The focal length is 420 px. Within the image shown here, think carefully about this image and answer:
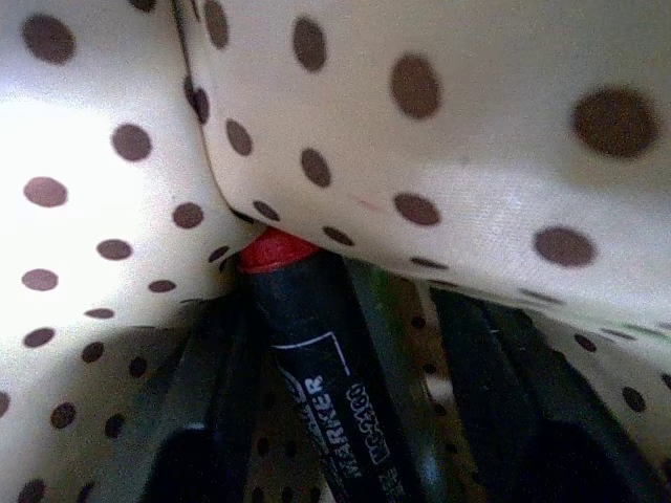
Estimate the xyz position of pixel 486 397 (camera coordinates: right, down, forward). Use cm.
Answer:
(2.8, 2.6, 7.2)

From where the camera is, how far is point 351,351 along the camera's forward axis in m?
0.080

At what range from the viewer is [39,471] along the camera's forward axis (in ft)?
0.233

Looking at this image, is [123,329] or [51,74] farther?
[123,329]

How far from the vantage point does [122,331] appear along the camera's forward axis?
0.079 metres

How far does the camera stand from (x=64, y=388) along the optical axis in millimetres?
73

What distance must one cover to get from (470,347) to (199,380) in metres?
0.049

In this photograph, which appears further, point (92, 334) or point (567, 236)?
point (92, 334)

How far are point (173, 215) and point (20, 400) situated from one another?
0.138ft

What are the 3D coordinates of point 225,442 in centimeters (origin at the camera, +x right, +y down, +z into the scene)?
(-1.6, 2.9, 6.3)

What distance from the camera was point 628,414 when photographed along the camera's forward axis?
0.074 metres

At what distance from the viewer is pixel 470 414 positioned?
0.264 feet

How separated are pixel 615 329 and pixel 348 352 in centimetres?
4.5

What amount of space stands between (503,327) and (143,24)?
0.073 metres

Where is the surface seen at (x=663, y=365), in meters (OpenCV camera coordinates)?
(0.058, 0.020, 0.071)

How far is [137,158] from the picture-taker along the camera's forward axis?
0.198ft

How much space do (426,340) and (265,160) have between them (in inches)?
2.54

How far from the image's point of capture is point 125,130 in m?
0.058

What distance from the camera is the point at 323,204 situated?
0.209ft

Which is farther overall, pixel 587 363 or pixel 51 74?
pixel 587 363
